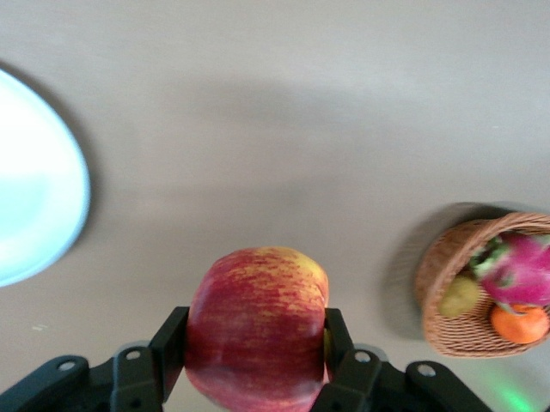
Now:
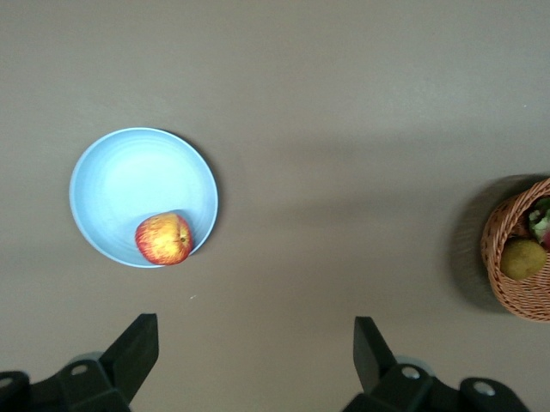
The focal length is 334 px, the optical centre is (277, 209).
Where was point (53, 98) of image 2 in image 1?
out of view
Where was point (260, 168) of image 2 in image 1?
[163, 149]
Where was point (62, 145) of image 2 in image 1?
out of view
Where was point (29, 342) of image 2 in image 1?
out of view
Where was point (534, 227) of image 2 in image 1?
[478, 265]
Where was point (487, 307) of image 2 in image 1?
[406, 335]
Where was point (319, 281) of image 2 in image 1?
hidden
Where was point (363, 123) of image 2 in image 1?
[320, 109]
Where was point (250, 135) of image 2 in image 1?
[152, 94]
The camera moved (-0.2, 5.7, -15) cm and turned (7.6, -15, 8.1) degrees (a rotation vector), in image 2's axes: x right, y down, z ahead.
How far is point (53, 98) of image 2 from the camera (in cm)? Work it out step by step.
Match in image 1: out of view, so can't triangulate
Depth ≈ 44.7 cm
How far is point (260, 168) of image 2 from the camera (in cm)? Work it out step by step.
Match in image 1: (163, 149)
Lens distortion: small
Corrected for the turn = (163, 149) rotated by (-7.6, 15, -8.1) degrees = (251, 206)
Shift in y = 206 − 168 = 38 px
Pixels from centre = 206 − 209 = -3 px
Depth = (focal length × move down − pixels from centre × move ahead) ÷ shift = (334 × 5.7 − (-3) × (-15)) ÷ 38 = (1903.8 − 45) ÷ 38 = 1858.8 ÷ 38 = 48.9 cm
